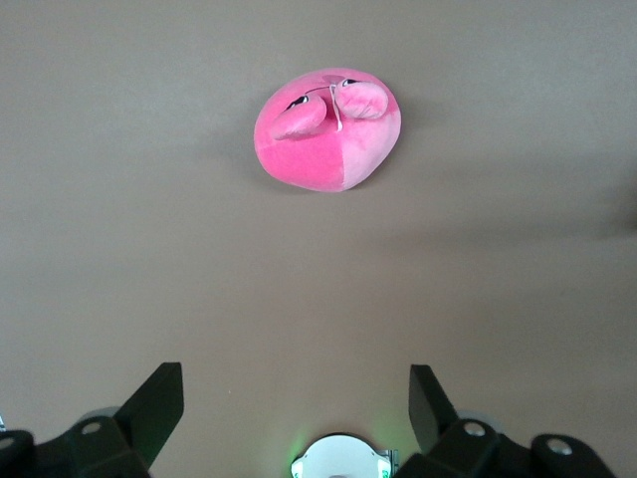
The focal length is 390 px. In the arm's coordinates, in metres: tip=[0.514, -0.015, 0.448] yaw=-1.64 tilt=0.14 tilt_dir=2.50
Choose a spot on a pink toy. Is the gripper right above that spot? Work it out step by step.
Pink toy: at (325, 129)
Going straight down, the gripper lands at: (336, 224)
Error right in the picture ≈ -0.004 m
Error up in the picture ≈ 0.131 m
Picture right, in the arm's axes = (cos(yaw), sin(yaw)) = (cos(-1.64), sin(-1.64)) = (-0.069, -0.998)
Picture up, in the arm's axes = (-sin(yaw), cos(yaw)) = (0.998, -0.069)
Move = error right × picture right + error up × picture up = -0.004 × (-0.069, -0.998) + 0.131 × (0.998, -0.069) = (0.131, -0.005) m
New position = tip + move = (0.514, -0.015) + (0.131, -0.005) = (0.645, -0.020) m
Distance to move = √(0.131² + (-0.005)²) = 0.131 m
Lined up (within 0.02 m)? 0.131 ≥ 0.02, so no
